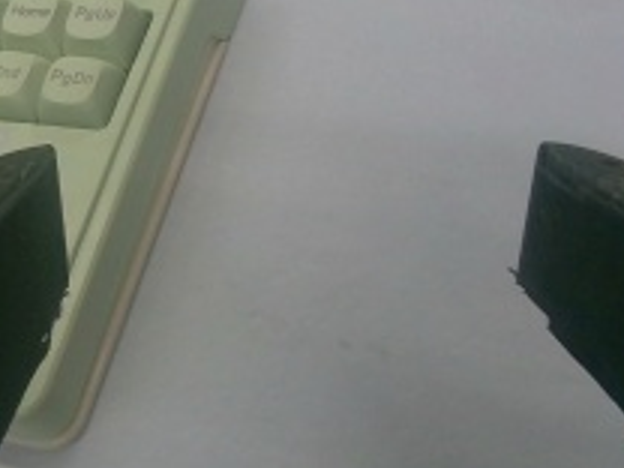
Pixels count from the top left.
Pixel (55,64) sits 15.2 cm from the camera.
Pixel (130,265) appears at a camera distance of 15.2 cm.
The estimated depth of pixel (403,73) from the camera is 18.9 cm.
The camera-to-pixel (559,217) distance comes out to 9.3 cm.
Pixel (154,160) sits 15.9 cm from the camera.
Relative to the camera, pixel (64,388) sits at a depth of 13.1 cm.
